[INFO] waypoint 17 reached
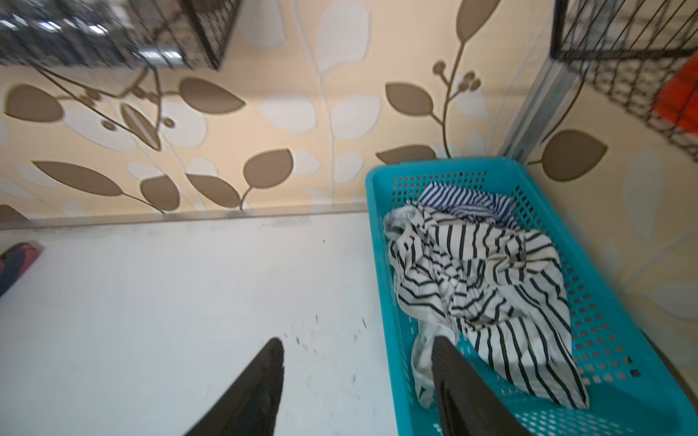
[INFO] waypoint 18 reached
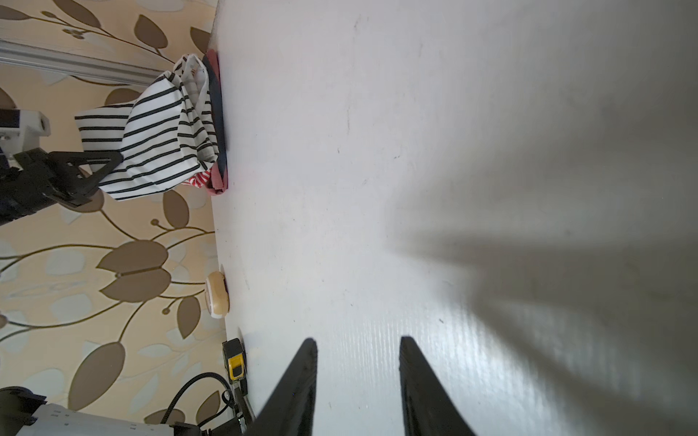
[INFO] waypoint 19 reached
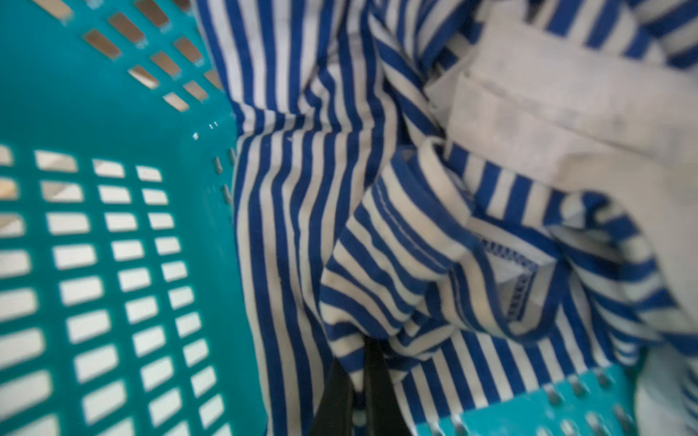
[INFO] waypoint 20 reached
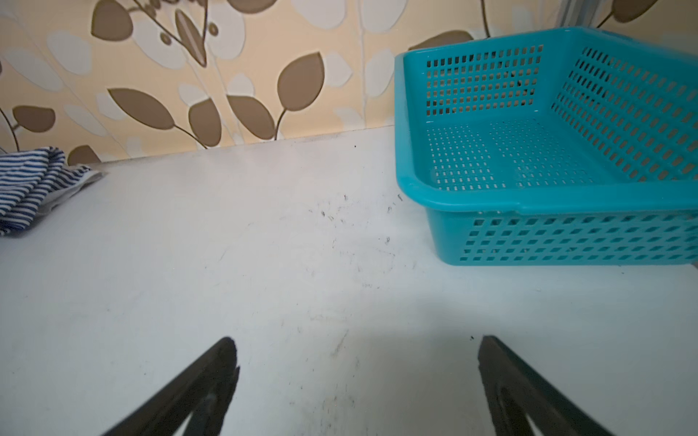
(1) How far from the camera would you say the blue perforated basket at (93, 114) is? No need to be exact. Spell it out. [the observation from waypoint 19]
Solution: Ten centimetres.
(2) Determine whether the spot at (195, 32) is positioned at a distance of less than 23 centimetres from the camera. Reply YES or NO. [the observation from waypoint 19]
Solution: YES.
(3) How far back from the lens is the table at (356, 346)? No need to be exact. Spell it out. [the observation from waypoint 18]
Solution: Sixteen centimetres.
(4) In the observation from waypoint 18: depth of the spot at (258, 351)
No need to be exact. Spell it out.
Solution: Thirty-nine centimetres.
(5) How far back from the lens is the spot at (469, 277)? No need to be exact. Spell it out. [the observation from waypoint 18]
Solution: Ten centimetres.
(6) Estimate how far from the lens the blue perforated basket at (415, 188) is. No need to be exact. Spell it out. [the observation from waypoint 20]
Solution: Seventeen centimetres.
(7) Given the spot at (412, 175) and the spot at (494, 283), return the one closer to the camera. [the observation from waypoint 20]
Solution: The spot at (412, 175).
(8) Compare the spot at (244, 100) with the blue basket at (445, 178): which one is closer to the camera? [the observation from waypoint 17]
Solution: The spot at (244, 100).
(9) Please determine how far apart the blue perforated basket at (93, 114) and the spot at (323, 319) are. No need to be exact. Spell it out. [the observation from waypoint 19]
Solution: Twelve centimetres.
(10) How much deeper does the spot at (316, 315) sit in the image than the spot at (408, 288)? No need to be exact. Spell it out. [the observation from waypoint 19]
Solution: Two centimetres.
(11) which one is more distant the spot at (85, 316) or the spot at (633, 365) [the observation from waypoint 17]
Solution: The spot at (85, 316).
